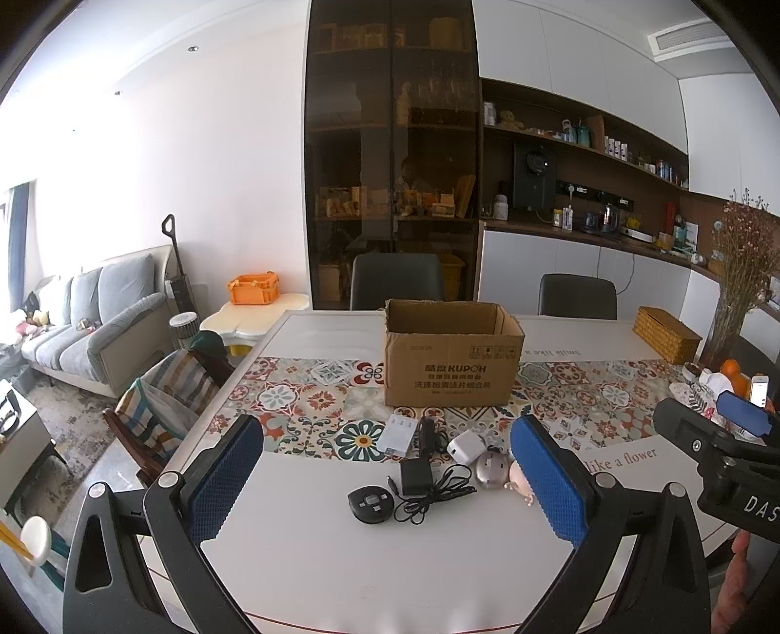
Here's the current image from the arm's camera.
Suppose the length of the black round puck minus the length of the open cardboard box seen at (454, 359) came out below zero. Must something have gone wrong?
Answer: no
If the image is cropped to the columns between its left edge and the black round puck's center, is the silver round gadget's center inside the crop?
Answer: no
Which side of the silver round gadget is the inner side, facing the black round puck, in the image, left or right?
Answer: left
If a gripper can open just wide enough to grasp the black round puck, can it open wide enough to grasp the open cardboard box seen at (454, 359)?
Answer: no
